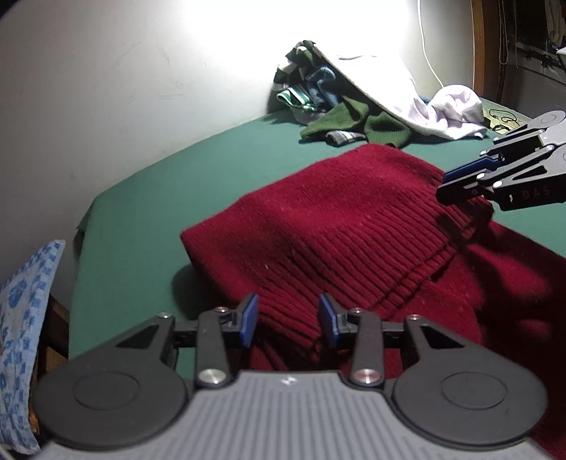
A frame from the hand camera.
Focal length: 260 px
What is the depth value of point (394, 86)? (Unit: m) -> 0.390
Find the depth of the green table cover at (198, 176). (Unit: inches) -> 16.6
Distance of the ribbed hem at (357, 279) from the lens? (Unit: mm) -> 173
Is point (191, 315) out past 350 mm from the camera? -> no
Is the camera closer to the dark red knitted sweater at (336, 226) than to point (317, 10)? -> yes
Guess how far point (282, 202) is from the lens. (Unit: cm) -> 23.4
